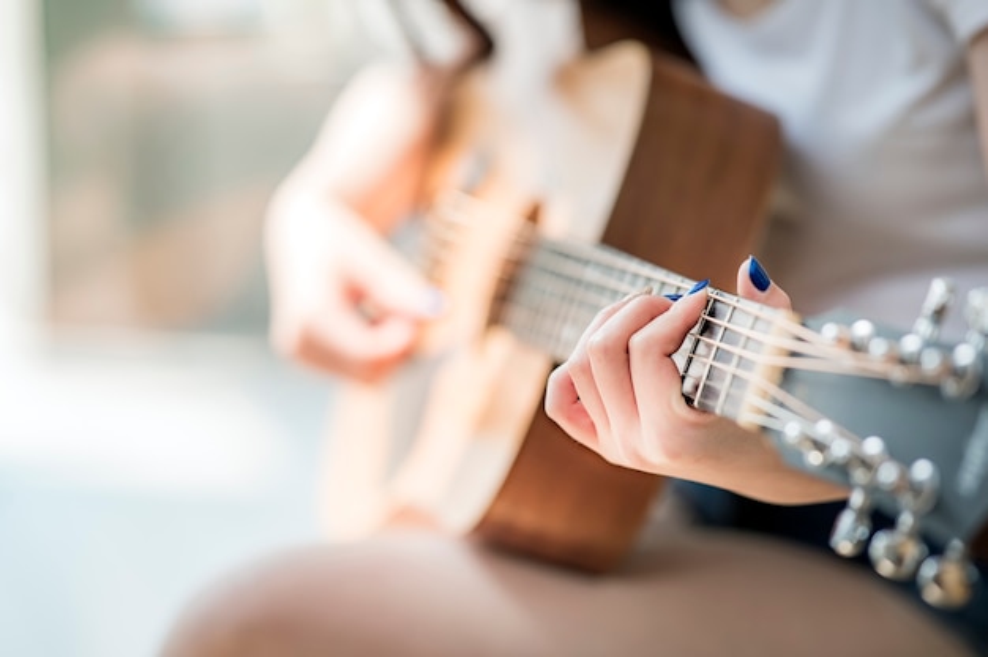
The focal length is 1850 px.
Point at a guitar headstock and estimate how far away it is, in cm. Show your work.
Location: (898, 438)
Endpoints: (867, 321), (939, 605)
Size in pixels = √((939 − 867)² + (605 − 321)²) = 293 px
Actual size ≈ 10.9 cm
Depth = focal length × actual size / size in pixels = 1850 × 10.9 / 293 = 68.8 cm
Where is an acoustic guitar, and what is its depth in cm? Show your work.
Location: (490, 349)
Endpoints: (423, 520), (684, 65)
Size in pixels = √((684 − 423)² + (520 − 65)²) = 525 px
Actual size ≈ 31.1 cm
Depth = focal length × actual size / size in pixels = 1850 × 31.1 / 525 = 109.6 cm
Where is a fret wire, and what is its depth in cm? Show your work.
Location: (733, 356)
Endpoints: (718, 414), (729, 307)
Size in pixels = √((729 − 718)² + (414 − 307)²) = 108 px
Actual size ≈ 4.2 cm
Depth = focal length × actual size / size in pixels = 1850 × 4.2 / 108 = 71.9 cm
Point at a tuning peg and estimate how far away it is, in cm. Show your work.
Location: (898, 548)
Endpoints: (886, 577), (913, 514)
Size in pixels = √((913 − 886)² + (577 − 514)²) = 69 px
Actual size ≈ 2.6 cm
Depth = focal length × actual size / size in pixels = 1850 × 2.6 / 69 = 69.7 cm
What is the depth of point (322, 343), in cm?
135.5
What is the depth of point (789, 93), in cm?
103.8
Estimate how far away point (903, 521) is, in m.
0.689
